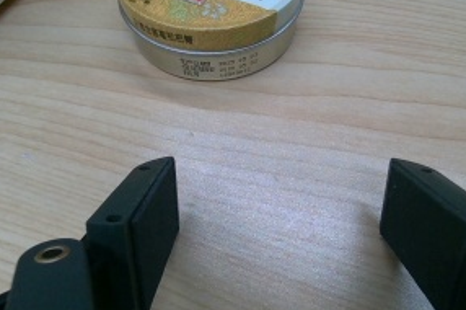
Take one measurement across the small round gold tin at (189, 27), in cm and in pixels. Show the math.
True size ~ 5.9 cm
Edge pixels: (131, 27), (294, 27)
Apparent size = 294 - 131 = 163 px
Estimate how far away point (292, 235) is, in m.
0.106
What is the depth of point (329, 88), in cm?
13.4
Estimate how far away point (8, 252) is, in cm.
10.3
